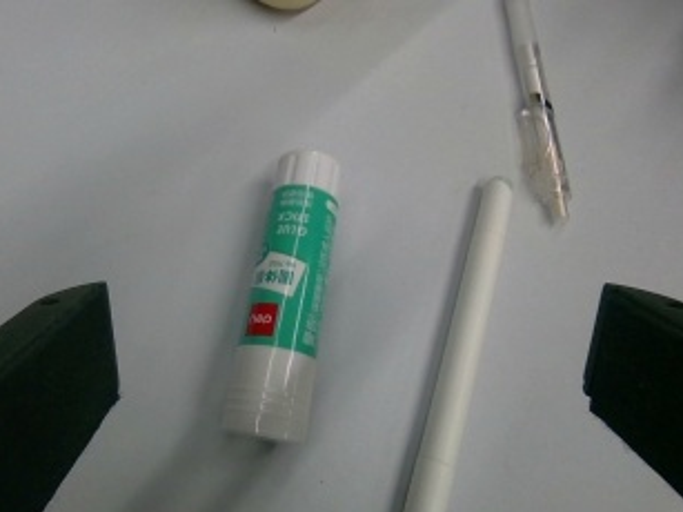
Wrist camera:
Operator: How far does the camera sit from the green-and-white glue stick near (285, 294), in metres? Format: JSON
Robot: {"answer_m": 0.154}
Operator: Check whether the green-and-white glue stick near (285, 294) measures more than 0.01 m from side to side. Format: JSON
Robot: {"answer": true}
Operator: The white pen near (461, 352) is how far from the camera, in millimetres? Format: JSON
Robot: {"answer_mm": 177}
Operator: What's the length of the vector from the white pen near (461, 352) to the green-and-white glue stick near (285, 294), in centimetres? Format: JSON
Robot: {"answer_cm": 7.1}
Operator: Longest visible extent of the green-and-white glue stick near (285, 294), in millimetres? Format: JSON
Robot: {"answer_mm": 97}
